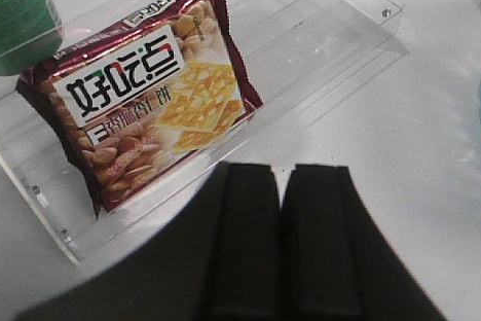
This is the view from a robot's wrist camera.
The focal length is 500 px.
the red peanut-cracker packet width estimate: 13.4 cm.
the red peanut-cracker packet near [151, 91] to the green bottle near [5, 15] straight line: 9.5 cm.
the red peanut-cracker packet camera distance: 33.6 cm.
